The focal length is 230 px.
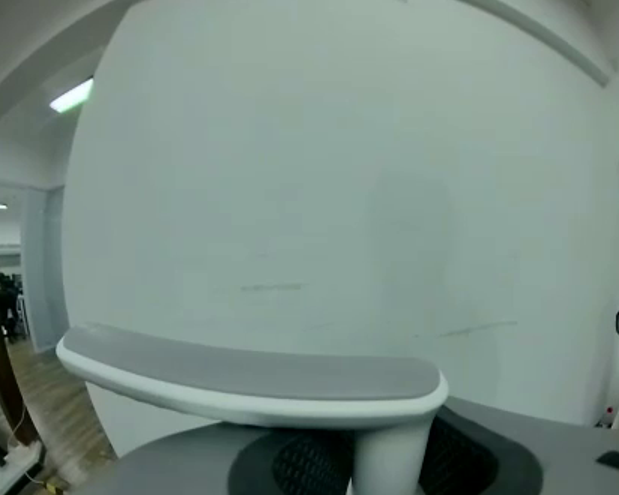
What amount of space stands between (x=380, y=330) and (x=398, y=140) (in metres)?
0.469

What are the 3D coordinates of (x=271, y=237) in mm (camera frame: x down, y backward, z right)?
(-22, -518, -84)

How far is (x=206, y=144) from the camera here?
53.7 centimetres

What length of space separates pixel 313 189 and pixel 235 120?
0.259m

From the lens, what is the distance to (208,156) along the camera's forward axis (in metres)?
0.536

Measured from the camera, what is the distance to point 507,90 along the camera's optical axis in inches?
19.40

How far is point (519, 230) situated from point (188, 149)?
2.947 ft

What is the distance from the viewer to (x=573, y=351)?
16.80 inches

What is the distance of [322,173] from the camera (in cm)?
51.6

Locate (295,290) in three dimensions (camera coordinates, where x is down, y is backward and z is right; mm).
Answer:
(94, -510, -34)

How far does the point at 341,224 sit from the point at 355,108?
11.43 inches

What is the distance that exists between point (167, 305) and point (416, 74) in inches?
34.08

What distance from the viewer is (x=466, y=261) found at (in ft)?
1.582

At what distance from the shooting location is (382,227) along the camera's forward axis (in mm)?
502

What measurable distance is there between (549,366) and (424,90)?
101.4 centimetres

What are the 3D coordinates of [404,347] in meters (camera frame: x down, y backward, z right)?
(0.246, -0.485, 0.226)

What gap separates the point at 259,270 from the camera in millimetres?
517

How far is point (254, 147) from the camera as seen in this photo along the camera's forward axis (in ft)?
1.735
